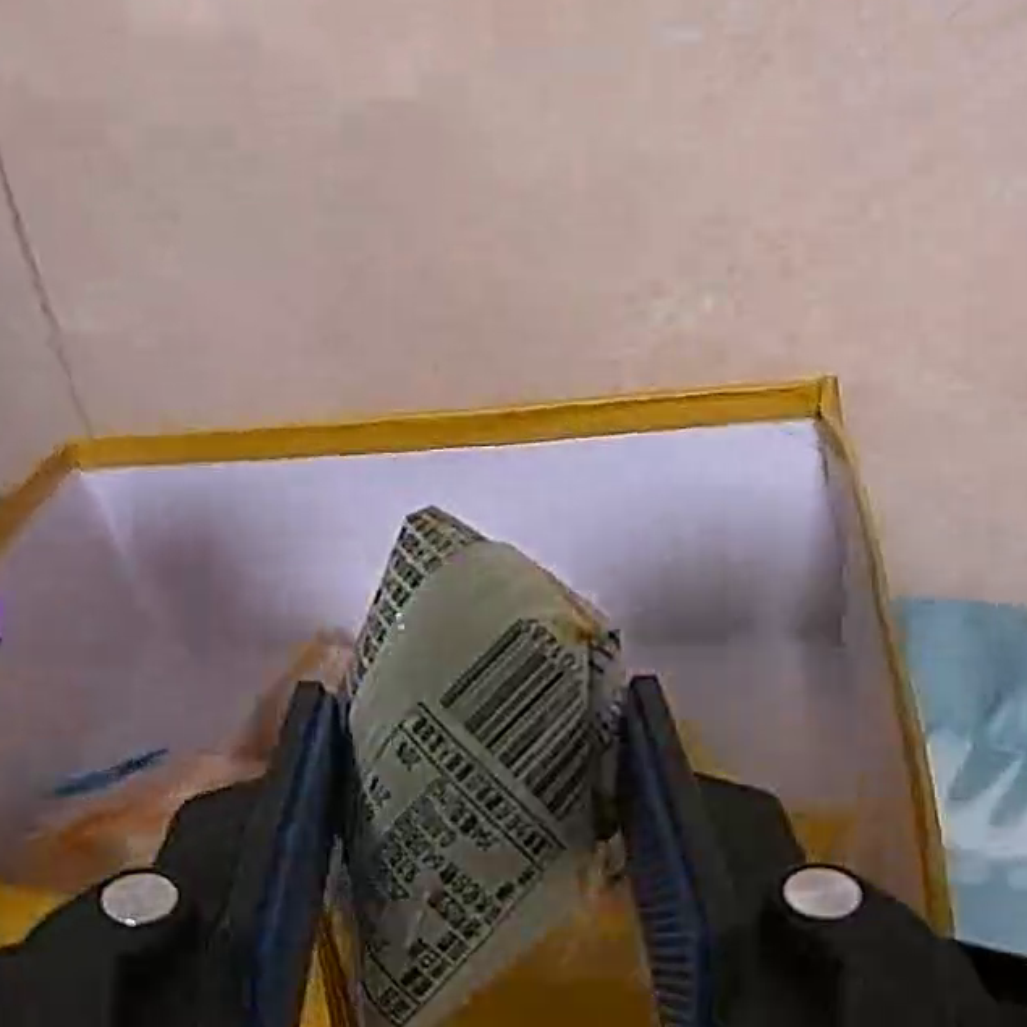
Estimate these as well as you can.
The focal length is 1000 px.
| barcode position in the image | (523,702) |
